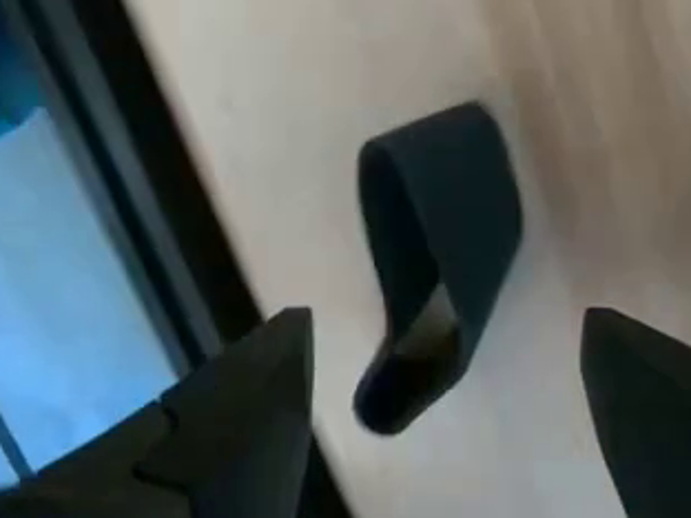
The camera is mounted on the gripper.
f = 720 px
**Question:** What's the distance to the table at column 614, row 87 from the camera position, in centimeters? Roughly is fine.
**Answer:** 11 cm

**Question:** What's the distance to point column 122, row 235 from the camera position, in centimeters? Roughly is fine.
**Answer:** 16 cm

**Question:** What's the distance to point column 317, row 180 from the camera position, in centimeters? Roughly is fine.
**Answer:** 14 cm

